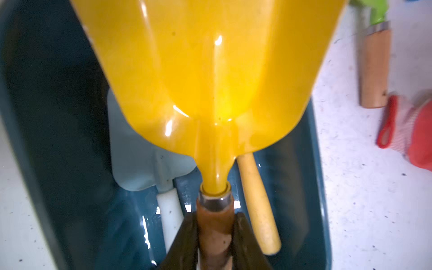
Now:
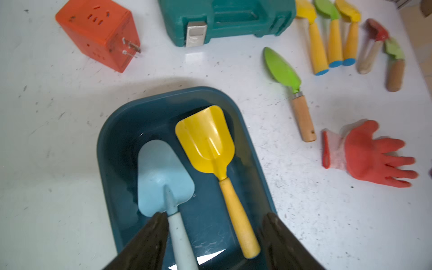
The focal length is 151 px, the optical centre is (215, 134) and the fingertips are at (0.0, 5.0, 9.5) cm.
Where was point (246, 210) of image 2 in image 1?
[269, 194]
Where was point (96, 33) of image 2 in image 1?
out of view
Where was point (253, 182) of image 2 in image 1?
[291, 161]
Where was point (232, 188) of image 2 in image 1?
[254, 163]
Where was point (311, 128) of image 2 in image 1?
[383, 87]
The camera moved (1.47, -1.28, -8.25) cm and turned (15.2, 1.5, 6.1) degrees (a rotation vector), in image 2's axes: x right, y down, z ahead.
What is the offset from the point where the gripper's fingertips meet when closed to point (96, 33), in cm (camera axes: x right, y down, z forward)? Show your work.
In image 1: out of view, so can't triangulate
Depth ≈ 17.7 cm
Right of the camera ≈ -14.0 cm
Down from the camera ≈ -11.1 cm
Offset = (right, down, depth) − fingertips = (-14.0, -11.1, 17.7) − (0.0, 5.0, 9.5) = (-14.0, -16.1, 8.2) cm
If I closed now, would that point be between the fingertips? no
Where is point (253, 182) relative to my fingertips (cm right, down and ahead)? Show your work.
In image 1: (291, 161)
Lens distortion: small
With the camera's turn undone = (291, 161) rotated by (-15.2, -1.5, -6.1) degrees = (297, 196)
Shift in x = 297 − 253 = 44 px
Pixels from centre = 297 − 215 = 82 px
Depth = (focal length × move right − pixels from centre × move ahead) ÷ shift = (151 × 1.47 − 82 × (-8.25)) ÷ 44 = (221.97 − (-676.5)) ÷ 44 = 898.47 ÷ 44 = 20.4 cm
Right of the camera ≈ 5.2 cm
Down from the camera ≈ 6.1 cm
Offset = (right, down, depth) − fingertips = (5.2, 6.1, 20.4) − (0.0, 5.0, 9.5) = (5.2, 1.1, 10.9) cm
If I closed now, would that point be between the fingertips? no
